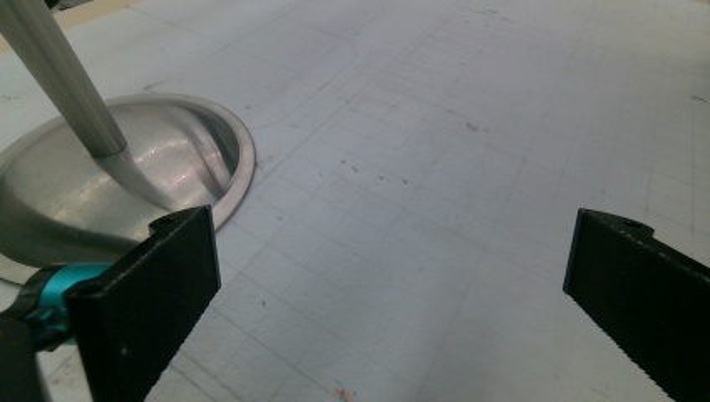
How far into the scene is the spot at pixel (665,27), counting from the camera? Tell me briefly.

40.0 cm, roughly.

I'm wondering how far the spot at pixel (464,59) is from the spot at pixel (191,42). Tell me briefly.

24.0 cm or so.

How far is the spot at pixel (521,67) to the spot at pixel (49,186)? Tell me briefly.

I get 35.6 cm.

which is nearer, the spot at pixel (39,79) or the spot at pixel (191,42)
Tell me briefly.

The spot at pixel (39,79), by the look of it.

